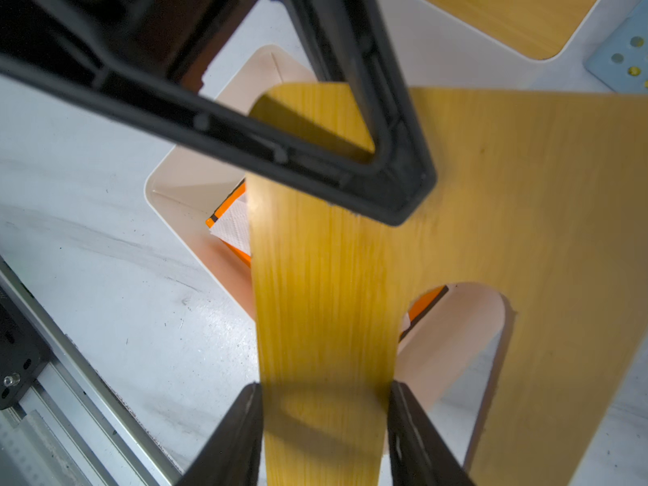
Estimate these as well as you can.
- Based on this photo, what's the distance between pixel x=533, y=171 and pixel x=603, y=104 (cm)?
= 2.0
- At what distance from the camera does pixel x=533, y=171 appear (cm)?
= 6.9
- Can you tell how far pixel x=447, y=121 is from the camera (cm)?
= 6.6
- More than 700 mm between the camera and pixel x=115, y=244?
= No.
